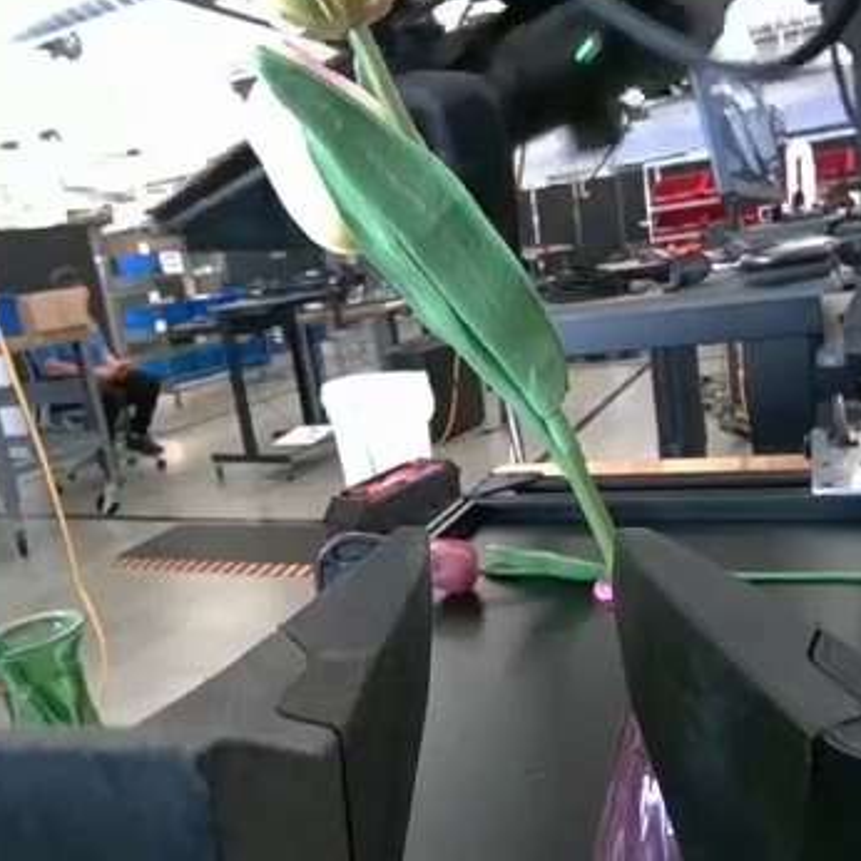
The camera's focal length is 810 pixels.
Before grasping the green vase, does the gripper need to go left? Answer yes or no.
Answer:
Yes
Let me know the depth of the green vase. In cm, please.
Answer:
Looks like 27.7 cm.
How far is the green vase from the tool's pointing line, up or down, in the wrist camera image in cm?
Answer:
Should be 12.1 cm down.
